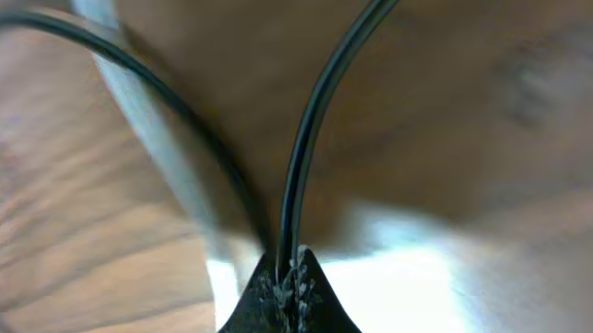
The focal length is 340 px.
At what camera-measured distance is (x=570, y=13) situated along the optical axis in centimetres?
8.1

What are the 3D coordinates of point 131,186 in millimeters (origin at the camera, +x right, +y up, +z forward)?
(-56, -7, 111)

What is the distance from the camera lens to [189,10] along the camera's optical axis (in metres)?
0.09

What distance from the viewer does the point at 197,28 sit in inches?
3.69

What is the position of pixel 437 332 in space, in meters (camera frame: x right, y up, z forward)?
(0.045, -0.053, 0.108)

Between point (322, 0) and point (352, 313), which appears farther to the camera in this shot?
point (352, 313)

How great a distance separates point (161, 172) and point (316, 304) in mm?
67

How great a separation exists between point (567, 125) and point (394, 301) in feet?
0.22

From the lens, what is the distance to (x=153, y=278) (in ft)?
0.39

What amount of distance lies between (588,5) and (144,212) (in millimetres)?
134

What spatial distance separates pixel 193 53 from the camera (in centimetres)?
9.6

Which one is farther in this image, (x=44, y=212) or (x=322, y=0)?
(x=44, y=212)

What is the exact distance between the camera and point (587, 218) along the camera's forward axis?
0.09 metres

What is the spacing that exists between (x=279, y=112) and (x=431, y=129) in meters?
0.04

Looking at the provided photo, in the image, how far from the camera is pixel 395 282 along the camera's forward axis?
10.6 centimetres

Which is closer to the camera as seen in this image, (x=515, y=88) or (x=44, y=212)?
(x=515, y=88)

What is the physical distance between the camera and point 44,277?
0.419ft

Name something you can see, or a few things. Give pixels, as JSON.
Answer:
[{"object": "black cable", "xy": [317, 127]}, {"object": "blurred white cable", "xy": [144, 137]}]
